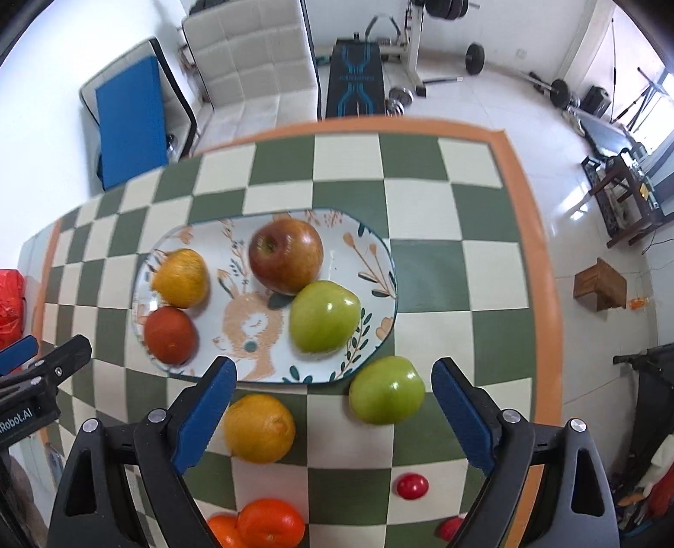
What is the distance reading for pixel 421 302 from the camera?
0.24 meters

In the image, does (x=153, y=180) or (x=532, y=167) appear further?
(x=532, y=167)

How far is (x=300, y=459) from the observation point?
0.21 metres

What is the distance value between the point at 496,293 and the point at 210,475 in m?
0.36

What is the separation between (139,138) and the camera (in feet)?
2.03

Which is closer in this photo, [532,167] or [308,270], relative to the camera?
[308,270]

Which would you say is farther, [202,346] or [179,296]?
[202,346]

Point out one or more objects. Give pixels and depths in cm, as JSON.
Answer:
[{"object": "small red fruit", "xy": [413, 486], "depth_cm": 17.4}, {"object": "loose green apple", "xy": [387, 390], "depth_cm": 17.9}]

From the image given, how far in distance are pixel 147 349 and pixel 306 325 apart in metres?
0.17

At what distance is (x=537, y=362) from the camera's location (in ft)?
0.70

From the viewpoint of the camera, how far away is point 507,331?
227 mm

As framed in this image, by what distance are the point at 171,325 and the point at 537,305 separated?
1.200ft

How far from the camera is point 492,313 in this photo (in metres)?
0.23

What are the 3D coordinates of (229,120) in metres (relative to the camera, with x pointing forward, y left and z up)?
(0.757, 0.366, 0.532)

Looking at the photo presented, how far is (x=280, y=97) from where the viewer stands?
0.77m

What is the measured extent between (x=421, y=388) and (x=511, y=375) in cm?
11.9

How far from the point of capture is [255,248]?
20.5 centimetres

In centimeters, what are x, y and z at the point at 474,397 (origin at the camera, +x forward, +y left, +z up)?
(7.7, -4.8, -4.2)
